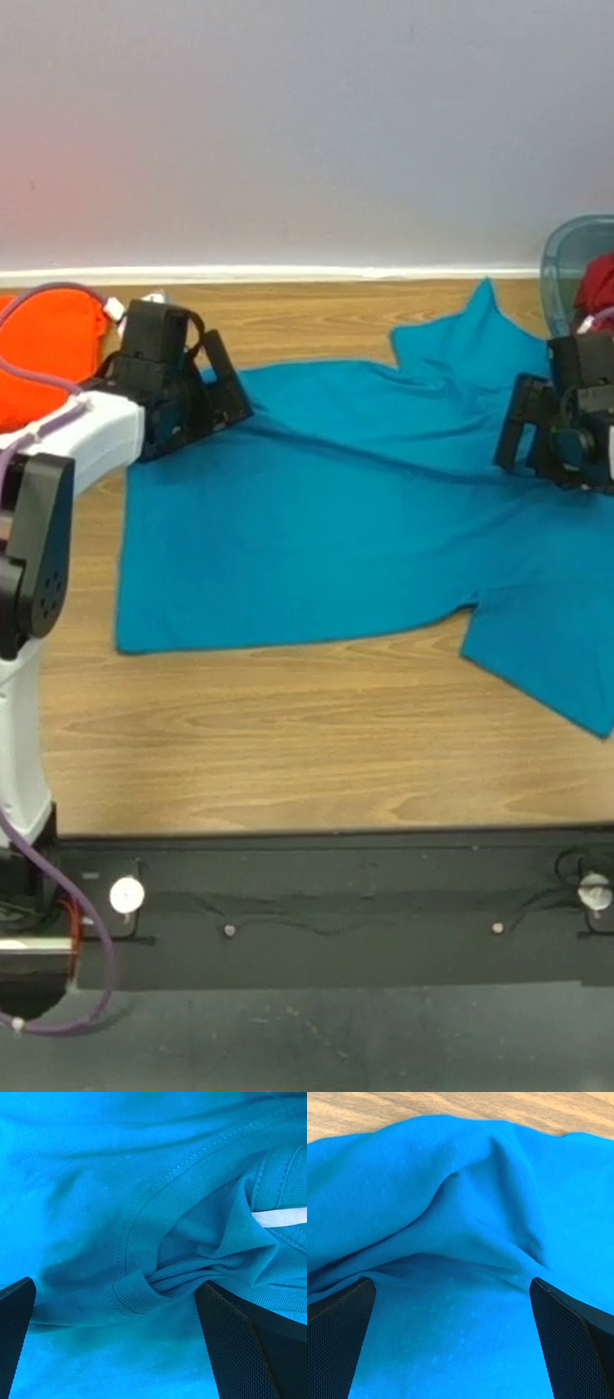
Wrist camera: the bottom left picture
Operator: how far is the bunched collar seen at [182, 1207] off the gripper centerline, left or right, in m?
Robot: right 0.034 m
Operator: Report the depth value at the bunched collar seen at [182, 1207]. Answer in m.
Robot: 0.136 m
